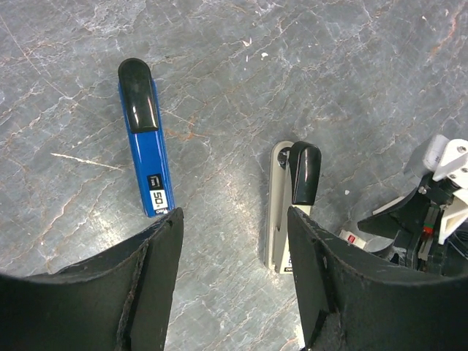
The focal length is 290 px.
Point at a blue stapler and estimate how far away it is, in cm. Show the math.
Position in the image: (145, 139)
Edges: (129, 139), (163, 133)
Span in the image = √((163 − 129)² + (139 − 133)²) = 35 px
Actual span ≈ 3.0 cm
Distance from the camera = focal length × actual span / span in the image = 290 × 3.0 / 35 = 24.9 cm
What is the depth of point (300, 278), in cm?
11.9
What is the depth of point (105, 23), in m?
0.293
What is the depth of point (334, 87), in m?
0.373
